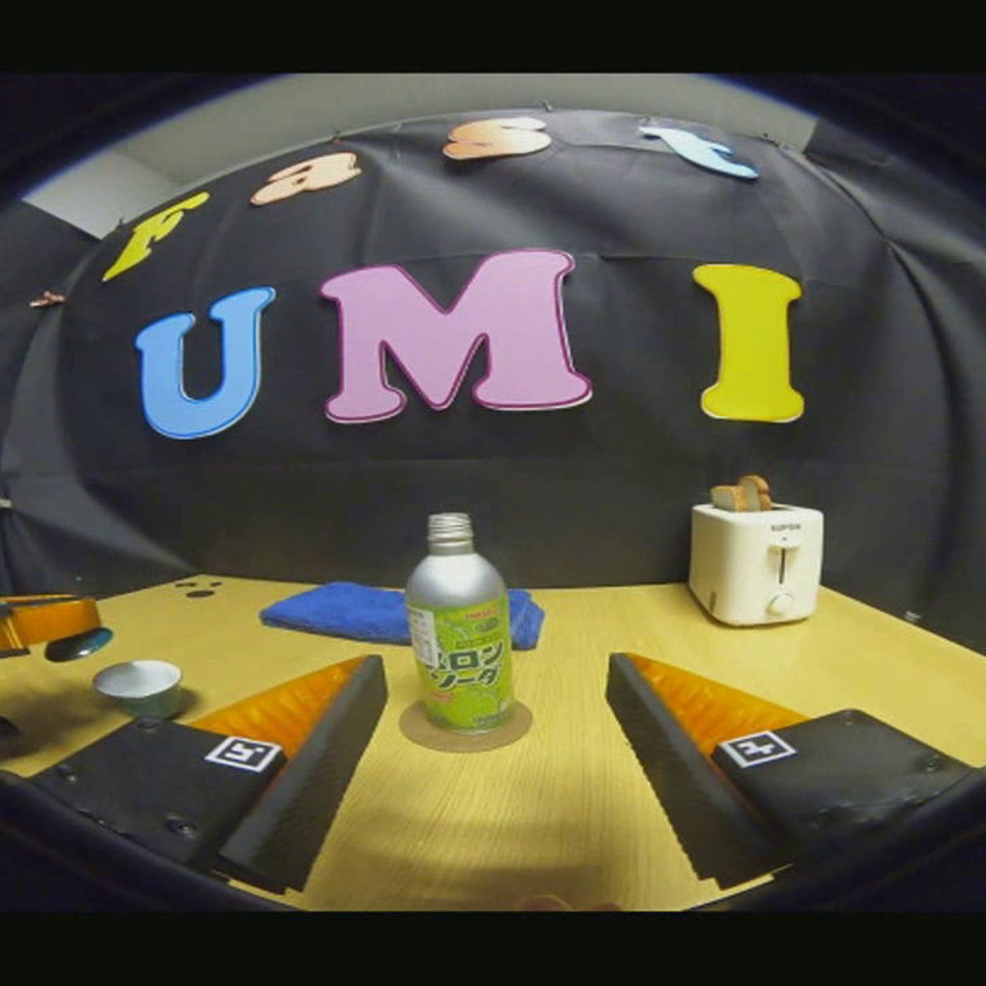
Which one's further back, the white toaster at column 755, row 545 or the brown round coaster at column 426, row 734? Ranking the white toaster at column 755, row 545 and the brown round coaster at column 426, row 734 by depth, the farther comes out as the white toaster.
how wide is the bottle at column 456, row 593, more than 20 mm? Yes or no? yes
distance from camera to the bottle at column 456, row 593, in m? In this image, the depth of the bottle at column 456, row 593 is roughly 0.231 m.
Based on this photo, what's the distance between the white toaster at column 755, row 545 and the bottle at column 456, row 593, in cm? The 3D distance between the white toaster at column 755, row 545 and the bottle at column 456, row 593 comes to 33.1 cm.
